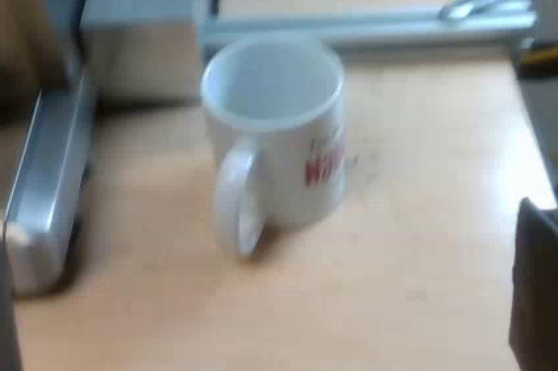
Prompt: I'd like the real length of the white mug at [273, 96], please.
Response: 0.11 m

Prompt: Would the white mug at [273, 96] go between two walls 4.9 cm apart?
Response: nope

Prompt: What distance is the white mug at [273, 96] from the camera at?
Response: 0.50 m

